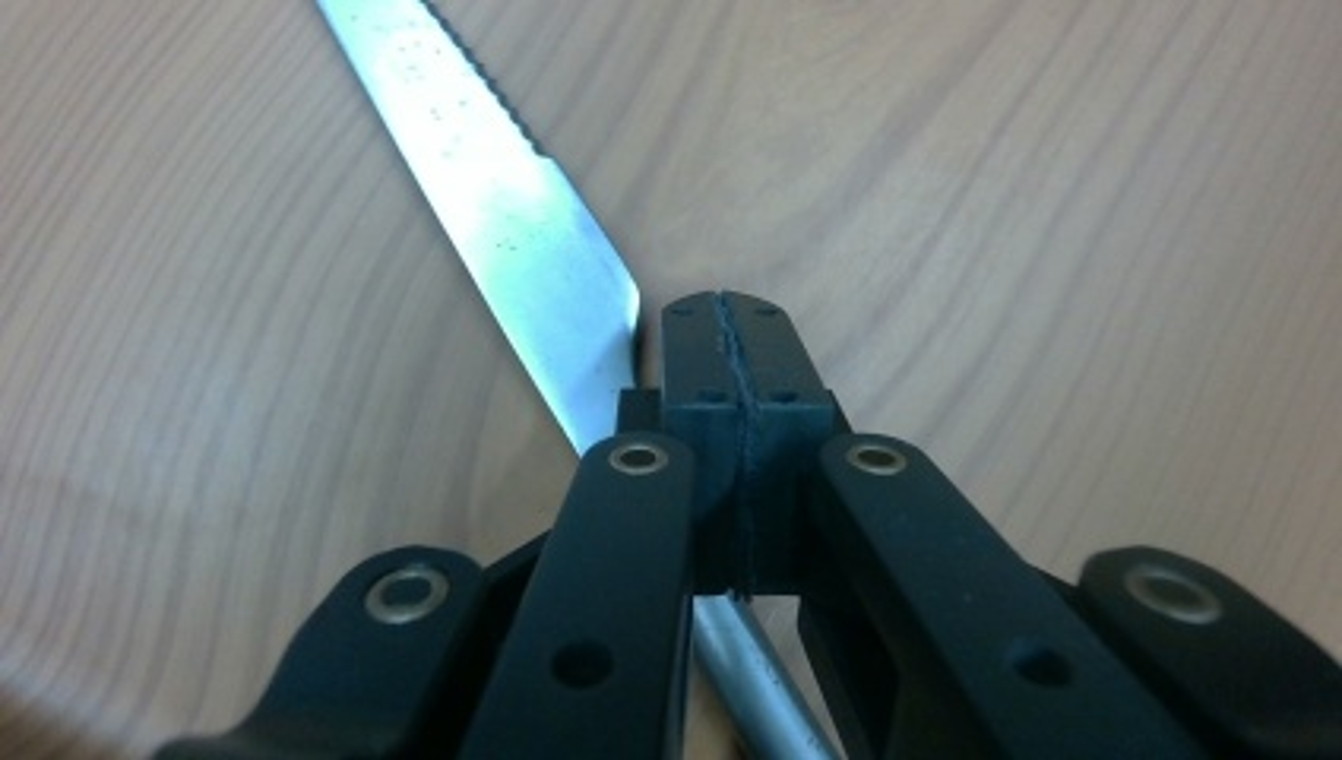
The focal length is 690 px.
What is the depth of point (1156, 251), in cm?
12.1
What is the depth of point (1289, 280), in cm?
12.3
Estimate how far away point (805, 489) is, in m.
0.078
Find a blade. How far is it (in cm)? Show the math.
Pixel: (555, 286)
Edge pixels: (446, 229), (555, 164)
Span in the image = √((555 − 446)² + (229 − 164)²) = 127 px
Actual span ≈ 2.0 cm
Depth = focal length × actual span / span in the image = 690 × 2.0 / 127 = 10.9 cm
